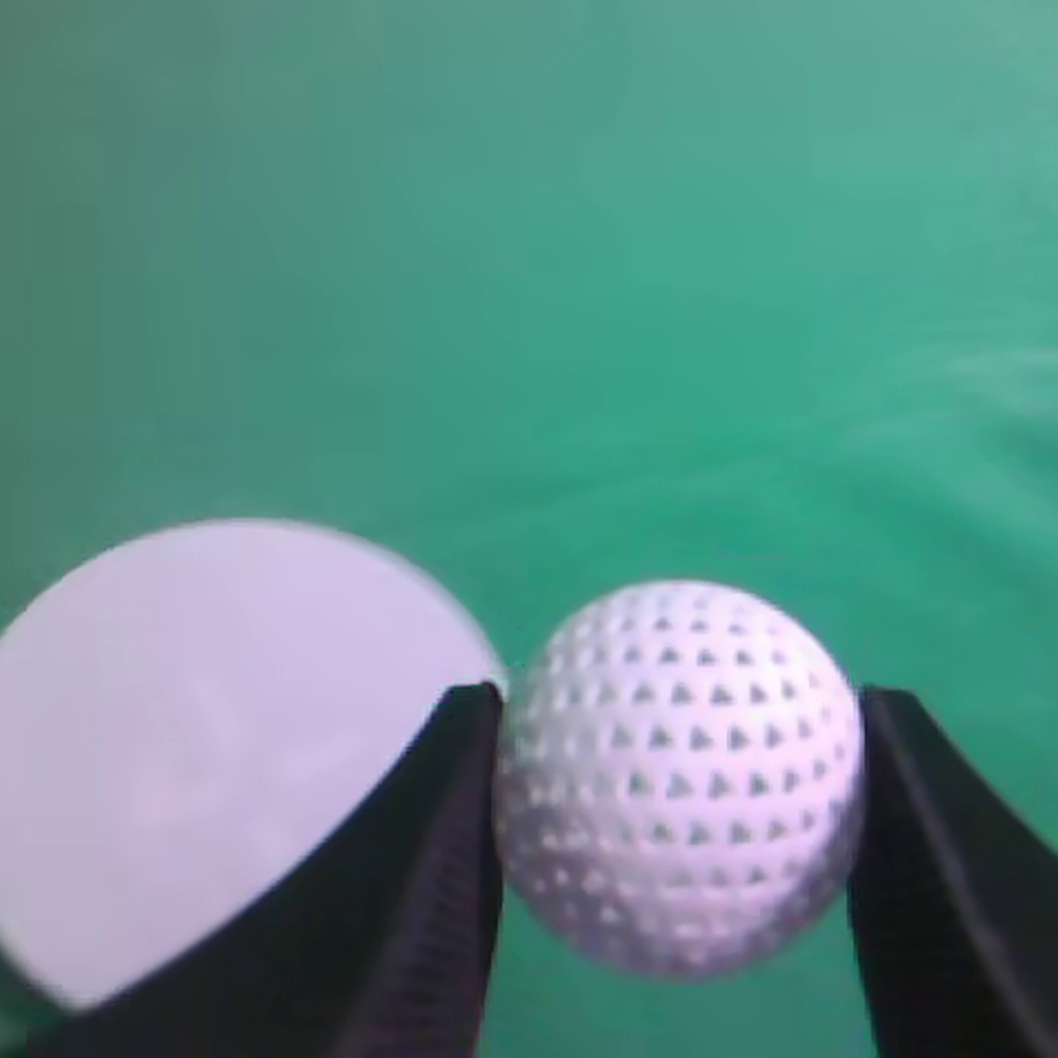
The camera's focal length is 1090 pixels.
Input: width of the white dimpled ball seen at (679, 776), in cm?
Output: It measures about 3cm.
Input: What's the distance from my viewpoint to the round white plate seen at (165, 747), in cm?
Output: Estimated at 25cm.
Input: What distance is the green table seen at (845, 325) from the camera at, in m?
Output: About 0.27m.
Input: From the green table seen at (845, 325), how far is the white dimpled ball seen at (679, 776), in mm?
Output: Best guess: 185mm.
